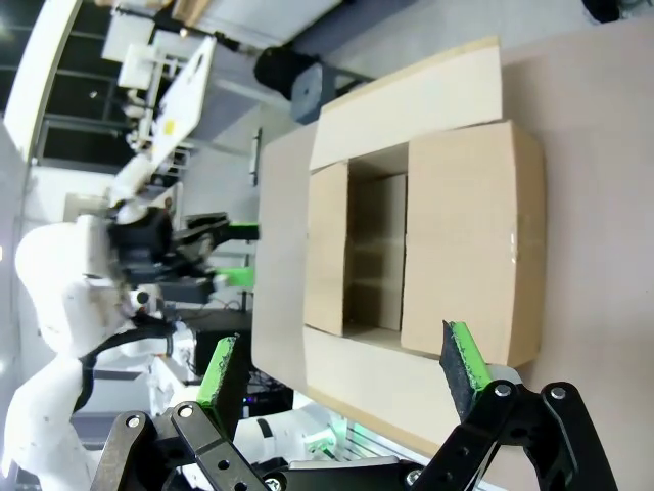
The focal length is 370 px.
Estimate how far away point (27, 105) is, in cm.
340.3
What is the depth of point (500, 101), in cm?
33.0
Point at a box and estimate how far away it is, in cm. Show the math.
Location: (427, 224)
Edge pixels: (421, 352), (431, 131)
Size in the image = √((431 - 421)² + (352 - 131)²) = 221 px
Physical size ≈ 25.0 cm
Distance from the camera = focal length × physical size / size in the image = 370 × 25.0 / 221 = 41.9 cm
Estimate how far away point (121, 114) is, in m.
4.300
